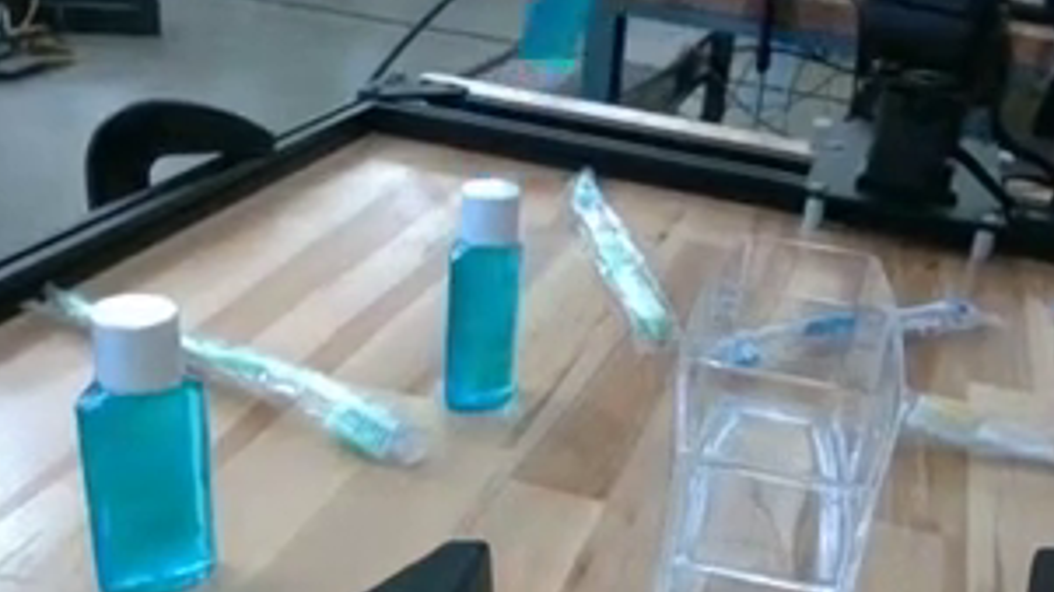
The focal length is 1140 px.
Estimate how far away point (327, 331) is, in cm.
51.2
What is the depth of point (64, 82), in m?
3.728
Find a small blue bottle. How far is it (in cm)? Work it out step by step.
Location: (141, 411)
Endpoints: (83, 452), (208, 439)
Size in pixels = √((208 - 83)² + (452 - 439)²) = 126 px
Real size ≈ 3.4 cm
Depth = focal length × real size / size in pixels = 1140 × 3.4 / 126 = 30.8 cm
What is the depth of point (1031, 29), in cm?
169.0
